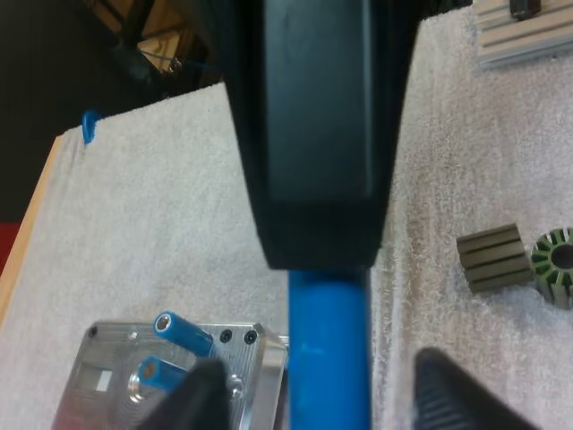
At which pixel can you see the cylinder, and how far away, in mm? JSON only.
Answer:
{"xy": [329, 359], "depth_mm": 112}

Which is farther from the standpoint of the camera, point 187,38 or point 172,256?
point 187,38

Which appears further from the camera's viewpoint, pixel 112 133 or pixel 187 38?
pixel 187 38

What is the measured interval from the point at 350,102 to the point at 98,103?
107.6 cm

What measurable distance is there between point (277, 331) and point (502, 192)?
211 millimetres

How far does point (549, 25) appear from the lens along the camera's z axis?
452mm

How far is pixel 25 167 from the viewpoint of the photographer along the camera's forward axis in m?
1.01

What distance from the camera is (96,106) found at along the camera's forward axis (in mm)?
1071

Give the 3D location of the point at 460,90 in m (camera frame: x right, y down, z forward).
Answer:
(0.144, -0.119, 0.483)

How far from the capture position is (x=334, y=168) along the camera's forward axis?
0.321 feet

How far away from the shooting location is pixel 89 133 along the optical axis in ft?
2.44

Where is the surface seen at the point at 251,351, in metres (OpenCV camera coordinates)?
(-0.033, 0.090, 0.387)

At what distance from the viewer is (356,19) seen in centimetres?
9.0

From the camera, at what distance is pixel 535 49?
0.46 metres

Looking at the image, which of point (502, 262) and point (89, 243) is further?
point (89, 243)

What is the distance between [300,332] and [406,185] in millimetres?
364

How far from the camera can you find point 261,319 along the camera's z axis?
467 millimetres

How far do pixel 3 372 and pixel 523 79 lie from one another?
0.60 metres

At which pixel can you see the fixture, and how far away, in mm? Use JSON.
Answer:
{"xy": [112, 350], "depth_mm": 452}
